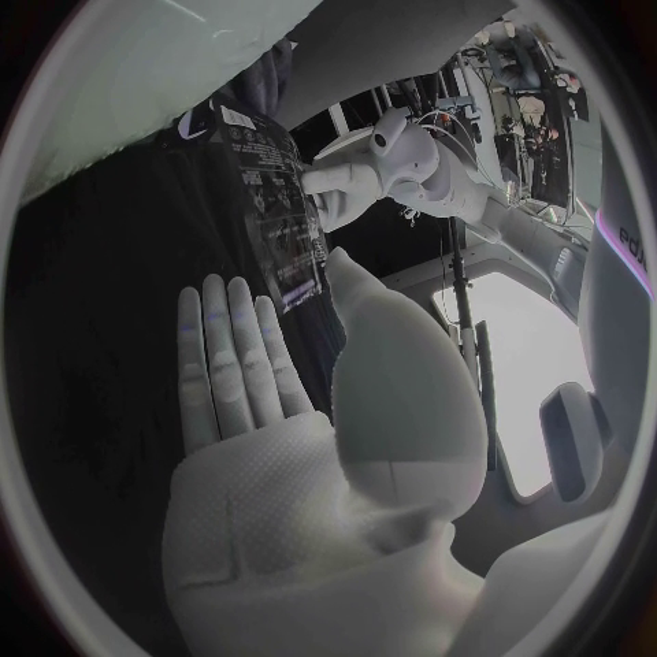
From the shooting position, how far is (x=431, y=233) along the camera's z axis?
92.40 inches

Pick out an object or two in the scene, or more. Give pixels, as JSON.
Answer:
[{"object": "packet", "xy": [271, 205]}]

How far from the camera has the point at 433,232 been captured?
2.326m

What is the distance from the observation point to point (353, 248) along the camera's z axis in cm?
273.4

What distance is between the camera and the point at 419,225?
234.2 centimetres

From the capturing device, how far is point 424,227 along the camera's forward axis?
2337 mm

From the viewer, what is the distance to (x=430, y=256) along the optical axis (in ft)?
8.296

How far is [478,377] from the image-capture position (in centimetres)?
43.2

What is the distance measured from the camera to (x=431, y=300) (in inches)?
78.84
